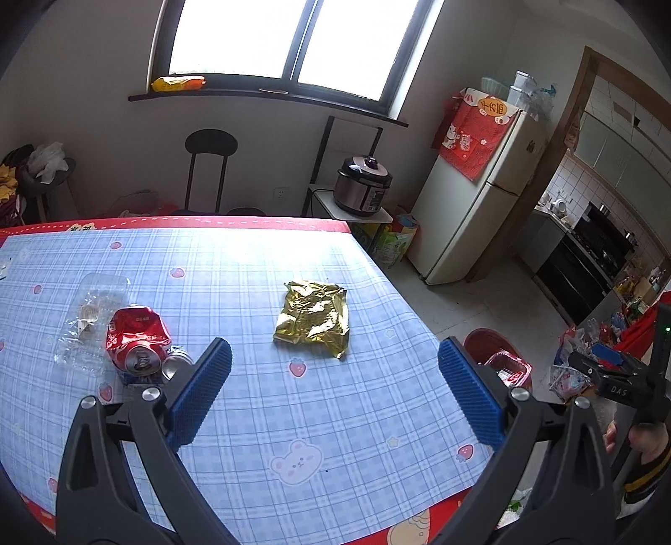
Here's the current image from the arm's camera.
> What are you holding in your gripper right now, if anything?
Nothing is held between the gripper's jaws.
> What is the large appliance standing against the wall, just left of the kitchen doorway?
It is a white refrigerator.
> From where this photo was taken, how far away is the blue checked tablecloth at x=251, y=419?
around 27.8cm
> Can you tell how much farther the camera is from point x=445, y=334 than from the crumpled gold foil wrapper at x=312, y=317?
around 109.4cm
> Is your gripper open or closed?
The gripper is open, with its two jaws spread wide apart.
